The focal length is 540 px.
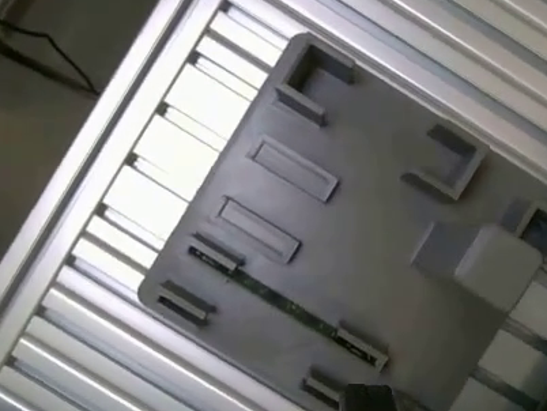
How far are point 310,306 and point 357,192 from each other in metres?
0.081

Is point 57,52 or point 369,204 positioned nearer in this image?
point 369,204

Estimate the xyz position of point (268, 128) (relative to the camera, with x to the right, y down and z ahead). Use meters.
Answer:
(-0.002, -0.049, 0.353)

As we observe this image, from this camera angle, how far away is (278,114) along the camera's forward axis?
13.91 inches

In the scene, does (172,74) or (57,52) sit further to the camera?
(57,52)

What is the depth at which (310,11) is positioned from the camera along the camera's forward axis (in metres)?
0.362

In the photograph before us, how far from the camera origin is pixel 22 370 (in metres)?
0.376

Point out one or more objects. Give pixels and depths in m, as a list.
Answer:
- grey fixture plate [369,230]: 0.345 m

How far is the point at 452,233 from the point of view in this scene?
275mm

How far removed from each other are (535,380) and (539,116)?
0.586 feet

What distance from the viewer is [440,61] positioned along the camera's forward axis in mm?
353

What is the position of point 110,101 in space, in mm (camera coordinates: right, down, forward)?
(-107, -68, 370)

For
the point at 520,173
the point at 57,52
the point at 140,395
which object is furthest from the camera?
the point at 57,52

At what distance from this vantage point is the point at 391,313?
0.343 m

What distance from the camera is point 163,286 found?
0.335 metres

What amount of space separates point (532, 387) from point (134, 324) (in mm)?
273

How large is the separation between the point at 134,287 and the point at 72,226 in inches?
2.27

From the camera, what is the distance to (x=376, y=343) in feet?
1.128
